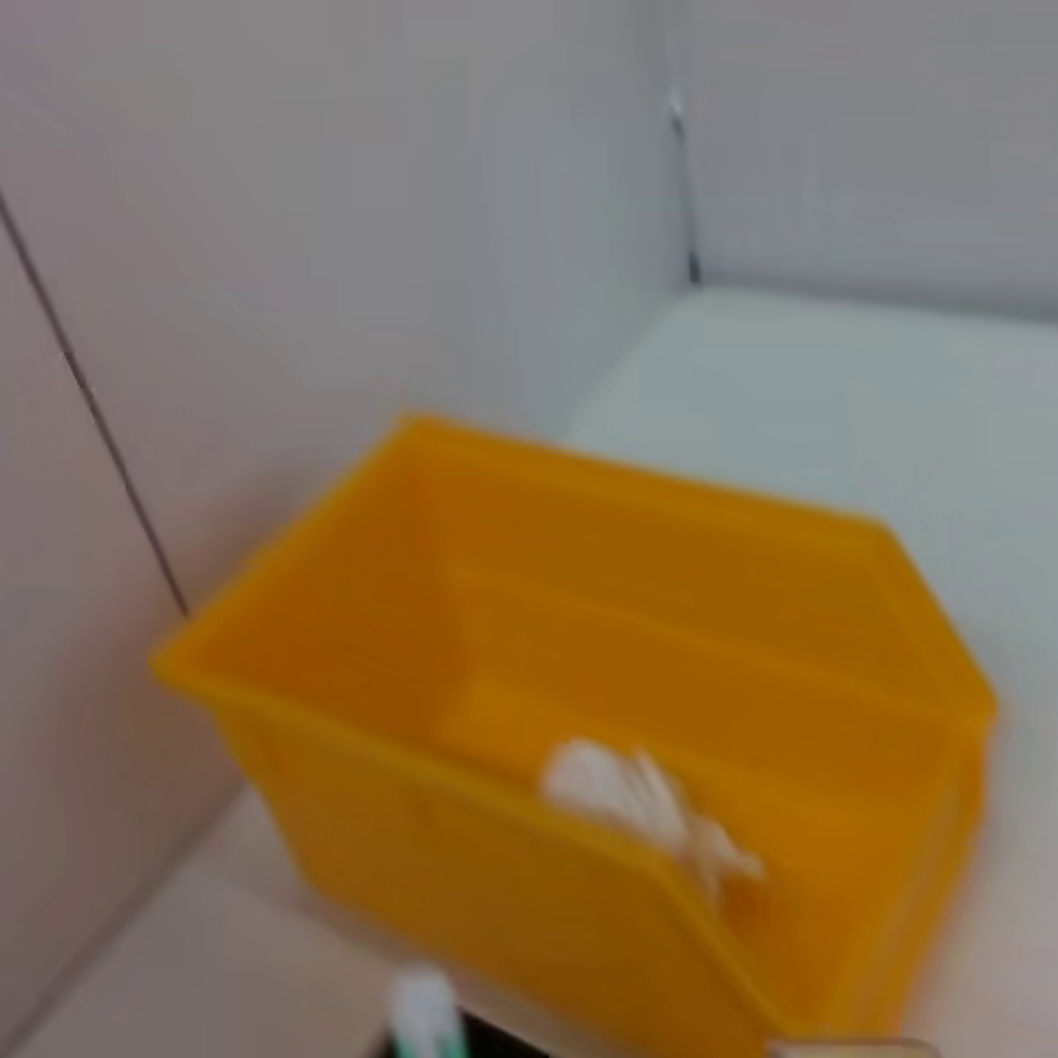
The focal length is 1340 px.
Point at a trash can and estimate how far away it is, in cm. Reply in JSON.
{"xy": [397, 664], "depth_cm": 49.4}
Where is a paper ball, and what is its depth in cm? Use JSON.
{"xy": [638, 801], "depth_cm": 43.7}
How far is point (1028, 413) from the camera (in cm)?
61.7
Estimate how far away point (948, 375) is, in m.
0.651
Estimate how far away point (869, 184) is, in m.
0.688
